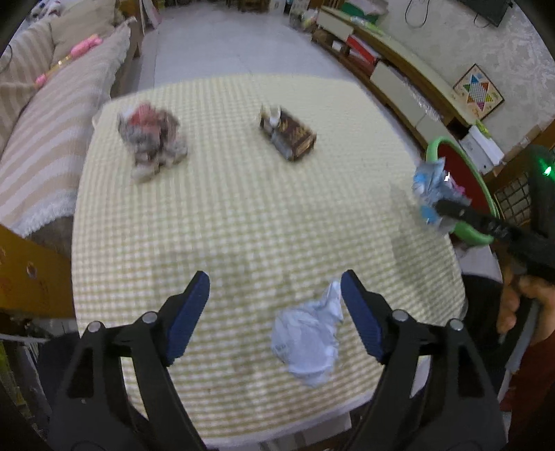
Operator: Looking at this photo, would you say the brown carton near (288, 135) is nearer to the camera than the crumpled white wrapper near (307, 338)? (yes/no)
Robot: No
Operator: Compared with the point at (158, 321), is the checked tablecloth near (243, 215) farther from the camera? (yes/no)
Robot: Yes
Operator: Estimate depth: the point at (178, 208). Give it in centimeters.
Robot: Looks like 21.8 cm.
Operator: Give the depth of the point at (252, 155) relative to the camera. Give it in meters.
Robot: About 0.262 m.
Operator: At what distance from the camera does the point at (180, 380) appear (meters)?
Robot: 0.145 m from the camera.
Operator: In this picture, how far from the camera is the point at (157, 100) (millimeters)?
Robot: 282 mm, roughly.
